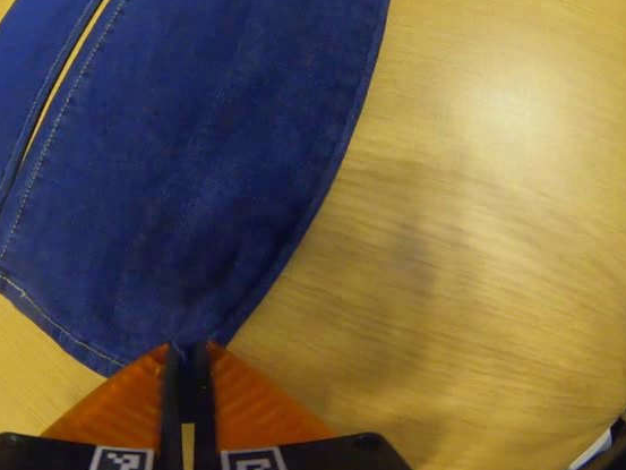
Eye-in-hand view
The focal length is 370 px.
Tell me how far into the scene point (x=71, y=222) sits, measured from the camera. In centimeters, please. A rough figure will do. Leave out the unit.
16
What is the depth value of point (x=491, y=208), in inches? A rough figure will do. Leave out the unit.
5
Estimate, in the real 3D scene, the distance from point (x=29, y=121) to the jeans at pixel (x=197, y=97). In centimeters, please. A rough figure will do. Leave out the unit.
15
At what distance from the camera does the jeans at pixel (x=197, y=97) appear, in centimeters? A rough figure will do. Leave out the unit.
15
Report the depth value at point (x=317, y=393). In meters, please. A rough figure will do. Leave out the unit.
0.13
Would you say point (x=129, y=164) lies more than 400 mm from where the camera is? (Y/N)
N.
